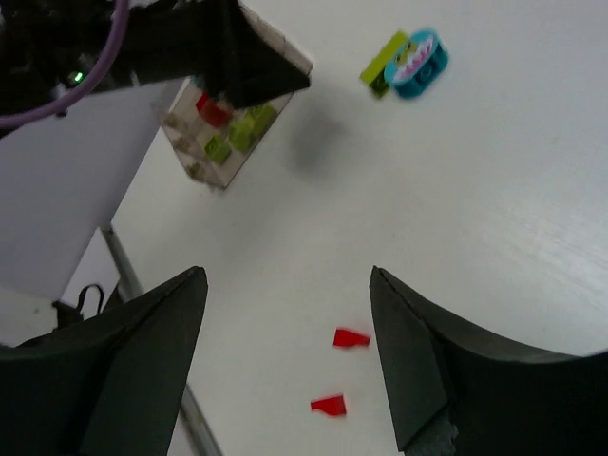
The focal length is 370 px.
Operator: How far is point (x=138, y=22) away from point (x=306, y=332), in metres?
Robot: They're about 0.34 m apart.
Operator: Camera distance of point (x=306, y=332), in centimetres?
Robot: Somewhere near 42 cm.
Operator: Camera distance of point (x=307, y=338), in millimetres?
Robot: 419 mm or so.
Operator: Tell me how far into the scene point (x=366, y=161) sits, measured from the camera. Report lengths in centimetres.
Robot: Somewhere near 42 cm.
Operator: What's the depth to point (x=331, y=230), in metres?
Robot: Maybe 0.43 m.
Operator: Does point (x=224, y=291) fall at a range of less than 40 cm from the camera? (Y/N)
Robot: N.
